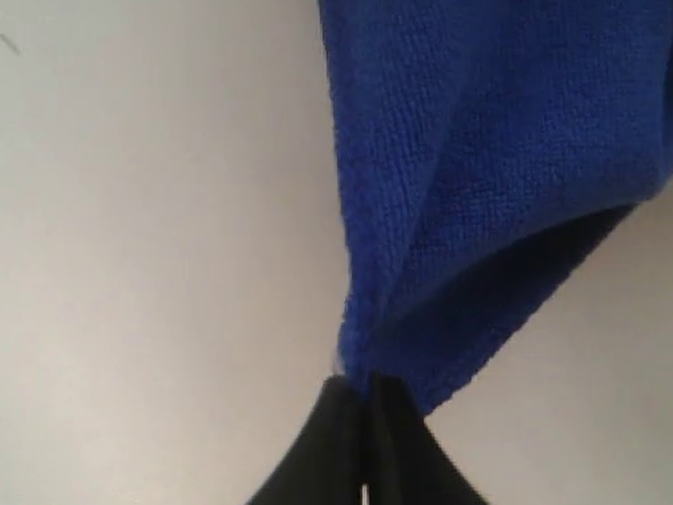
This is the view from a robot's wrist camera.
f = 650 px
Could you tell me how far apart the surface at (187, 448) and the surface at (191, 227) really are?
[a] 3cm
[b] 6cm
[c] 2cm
b
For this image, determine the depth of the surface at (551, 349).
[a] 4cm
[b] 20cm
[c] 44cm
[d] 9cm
b
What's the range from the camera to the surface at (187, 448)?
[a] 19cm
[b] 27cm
a
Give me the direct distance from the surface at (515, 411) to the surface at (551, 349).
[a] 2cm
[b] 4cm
a
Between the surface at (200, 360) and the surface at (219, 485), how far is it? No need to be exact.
4cm
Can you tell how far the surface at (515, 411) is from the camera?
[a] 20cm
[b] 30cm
a
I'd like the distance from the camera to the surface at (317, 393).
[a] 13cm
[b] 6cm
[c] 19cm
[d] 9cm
c
